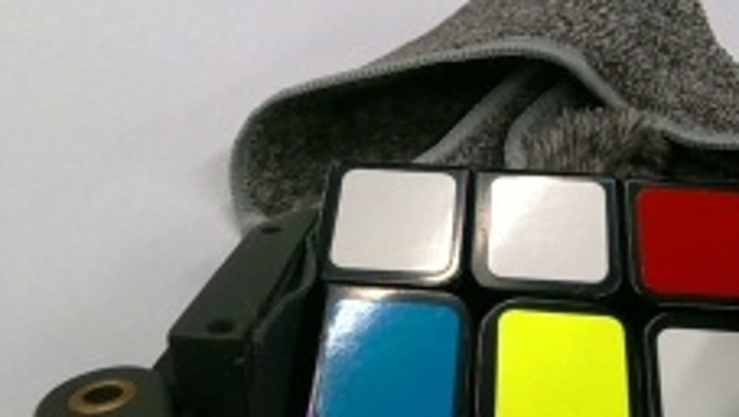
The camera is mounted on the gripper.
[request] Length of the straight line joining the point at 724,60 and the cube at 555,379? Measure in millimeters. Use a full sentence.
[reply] Measured in 3D, the distance from the point at 724,60 to the cube at 555,379 is 189mm.
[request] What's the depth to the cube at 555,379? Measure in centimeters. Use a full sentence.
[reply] The distance between the lens and the cube at 555,379 is 6.9cm.
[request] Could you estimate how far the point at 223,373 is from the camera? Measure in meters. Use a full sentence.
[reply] The point at 223,373 has a depth from the camera of 0.065m.
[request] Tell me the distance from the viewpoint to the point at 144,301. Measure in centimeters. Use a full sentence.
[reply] The z-distance from the camera to the point at 144,301 is 20.9cm.
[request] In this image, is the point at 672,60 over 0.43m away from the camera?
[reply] no
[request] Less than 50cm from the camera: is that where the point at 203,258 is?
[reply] yes
